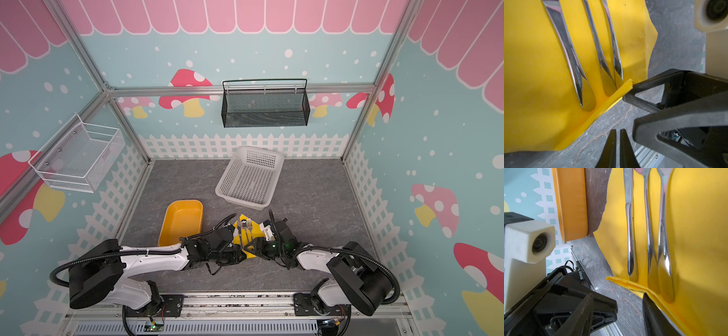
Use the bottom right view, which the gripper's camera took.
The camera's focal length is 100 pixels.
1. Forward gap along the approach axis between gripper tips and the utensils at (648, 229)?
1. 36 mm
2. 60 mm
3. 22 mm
1.
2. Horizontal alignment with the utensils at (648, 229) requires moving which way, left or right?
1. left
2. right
2.
